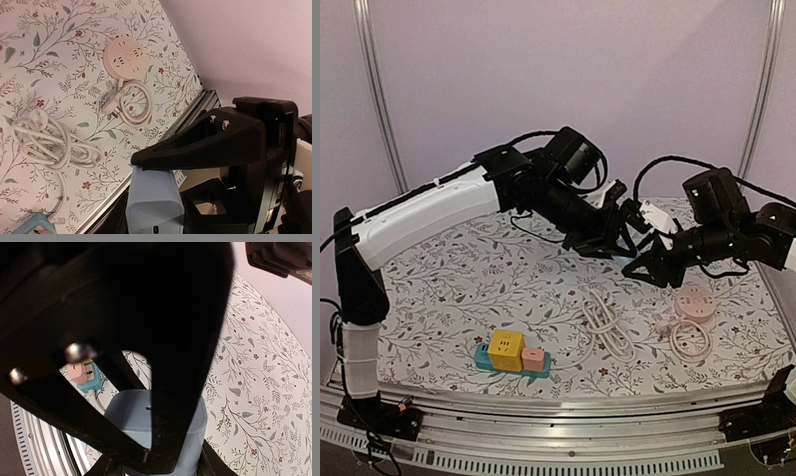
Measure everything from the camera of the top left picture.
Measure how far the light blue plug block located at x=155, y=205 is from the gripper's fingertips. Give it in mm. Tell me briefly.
I estimate 27 mm.

